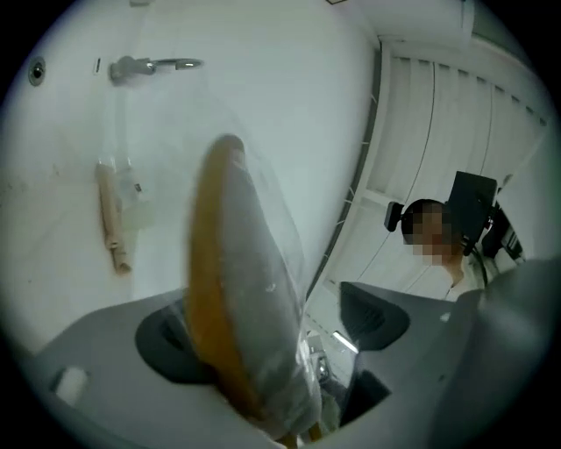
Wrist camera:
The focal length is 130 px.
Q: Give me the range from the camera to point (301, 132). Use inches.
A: about 26.1 inches
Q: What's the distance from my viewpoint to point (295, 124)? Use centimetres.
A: about 60.8 centimetres
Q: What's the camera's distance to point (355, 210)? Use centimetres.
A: about 153.9 centimetres
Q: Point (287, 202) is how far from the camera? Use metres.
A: about 0.832 metres
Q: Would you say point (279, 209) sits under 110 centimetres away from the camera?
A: yep
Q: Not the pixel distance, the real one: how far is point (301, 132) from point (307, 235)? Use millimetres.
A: about 834 millimetres
